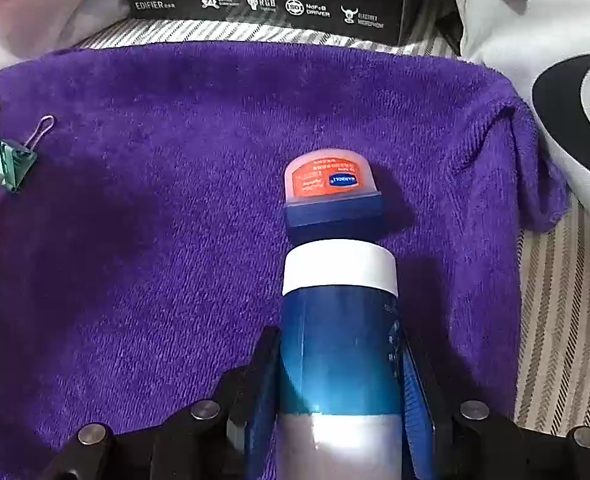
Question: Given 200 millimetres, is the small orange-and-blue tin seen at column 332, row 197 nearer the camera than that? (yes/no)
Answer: Yes

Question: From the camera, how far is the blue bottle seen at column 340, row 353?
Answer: 90 millimetres

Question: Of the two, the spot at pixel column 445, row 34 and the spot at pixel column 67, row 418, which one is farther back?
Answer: The spot at pixel column 445, row 34

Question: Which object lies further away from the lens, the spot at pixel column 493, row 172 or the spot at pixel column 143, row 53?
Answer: The spot at pixel column 143, row 53

